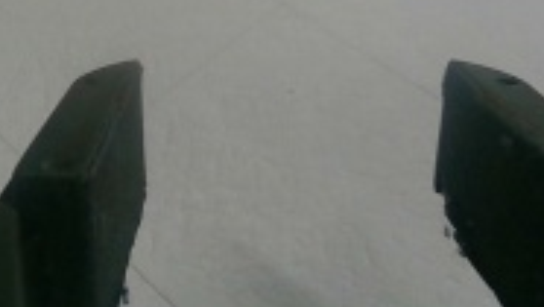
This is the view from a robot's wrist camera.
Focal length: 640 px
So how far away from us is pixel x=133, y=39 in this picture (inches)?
7.4 in.
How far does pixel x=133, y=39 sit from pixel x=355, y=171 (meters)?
0.077 m.
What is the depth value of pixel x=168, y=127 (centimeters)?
17.0 cm.
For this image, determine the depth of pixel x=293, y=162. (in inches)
6.6 in.
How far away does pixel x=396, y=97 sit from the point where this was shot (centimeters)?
18.3 cm.
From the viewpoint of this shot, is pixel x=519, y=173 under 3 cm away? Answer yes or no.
No.
